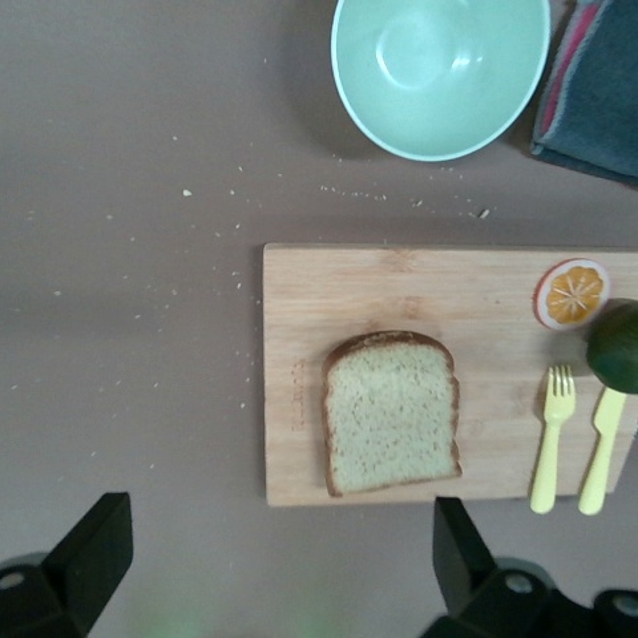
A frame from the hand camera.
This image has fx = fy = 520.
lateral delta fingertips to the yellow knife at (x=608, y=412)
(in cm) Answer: right: 26.1 cm
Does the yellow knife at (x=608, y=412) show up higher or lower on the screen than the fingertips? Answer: higher
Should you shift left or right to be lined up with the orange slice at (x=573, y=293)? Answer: right
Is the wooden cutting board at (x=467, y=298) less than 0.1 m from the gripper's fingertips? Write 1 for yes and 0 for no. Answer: 0
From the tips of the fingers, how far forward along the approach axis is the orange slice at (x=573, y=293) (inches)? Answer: approx. 9.0 in
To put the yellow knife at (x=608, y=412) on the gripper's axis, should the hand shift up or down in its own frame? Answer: down
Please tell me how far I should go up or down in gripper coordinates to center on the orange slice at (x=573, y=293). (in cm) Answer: up: 5.5 cm
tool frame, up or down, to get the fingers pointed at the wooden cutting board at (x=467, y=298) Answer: up
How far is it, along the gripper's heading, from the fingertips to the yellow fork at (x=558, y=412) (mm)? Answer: approx. 258 mm
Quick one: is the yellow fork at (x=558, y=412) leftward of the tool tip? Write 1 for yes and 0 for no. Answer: 0
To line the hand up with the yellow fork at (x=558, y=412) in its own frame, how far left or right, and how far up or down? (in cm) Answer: right: 21.2 cm, down: 4.7 cm
